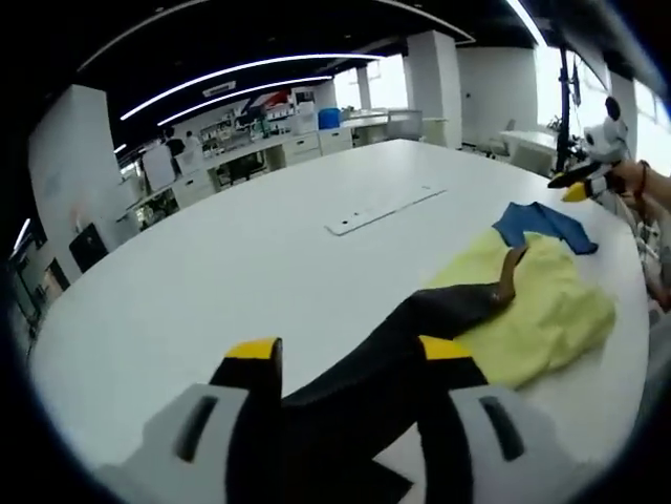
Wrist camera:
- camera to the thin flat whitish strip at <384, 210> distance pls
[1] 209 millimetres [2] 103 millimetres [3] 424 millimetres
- [3] 424 millimetres
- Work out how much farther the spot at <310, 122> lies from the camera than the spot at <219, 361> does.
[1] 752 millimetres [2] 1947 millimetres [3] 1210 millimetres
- [2] 1947 millimetres
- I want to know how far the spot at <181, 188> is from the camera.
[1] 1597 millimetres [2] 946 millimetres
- [1] 1597 millimetres
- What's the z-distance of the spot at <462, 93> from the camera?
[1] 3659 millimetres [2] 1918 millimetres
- [1] 3659 millimetres
